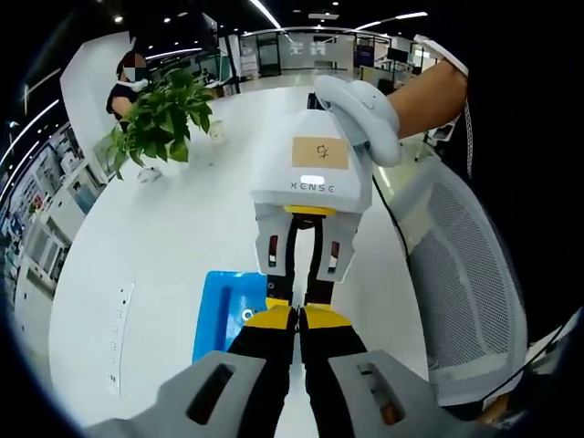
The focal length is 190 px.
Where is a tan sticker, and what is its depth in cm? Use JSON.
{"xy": [311, 151], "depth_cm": 8.4}
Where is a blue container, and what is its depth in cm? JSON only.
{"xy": [234, 296], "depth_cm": 29.3}
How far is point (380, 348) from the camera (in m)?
0.224
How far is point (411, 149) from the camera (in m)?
1.986
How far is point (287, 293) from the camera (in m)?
0.153
